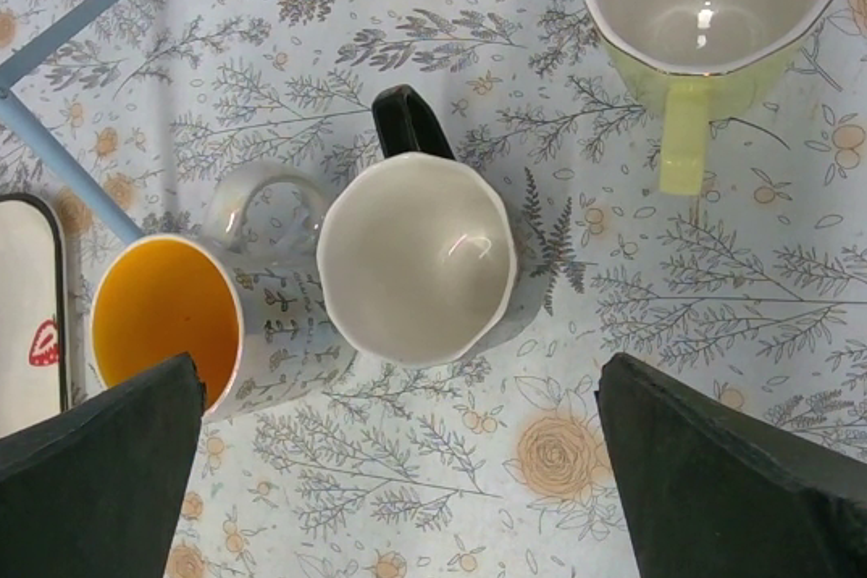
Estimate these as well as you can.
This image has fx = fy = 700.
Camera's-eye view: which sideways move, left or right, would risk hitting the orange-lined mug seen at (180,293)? left
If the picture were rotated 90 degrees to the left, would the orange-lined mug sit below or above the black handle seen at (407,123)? below
